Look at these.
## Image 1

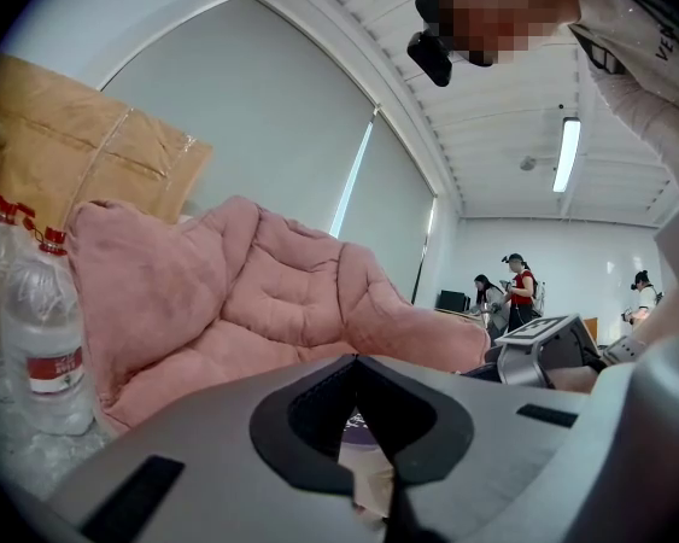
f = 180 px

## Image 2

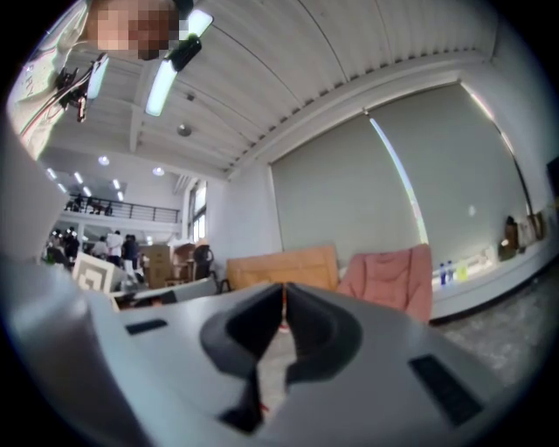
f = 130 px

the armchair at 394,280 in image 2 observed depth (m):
0.72
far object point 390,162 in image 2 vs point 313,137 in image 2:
point 313,137 in image 2
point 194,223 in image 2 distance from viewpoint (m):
4.85
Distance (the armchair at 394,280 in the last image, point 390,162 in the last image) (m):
1.22
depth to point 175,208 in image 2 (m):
4.61
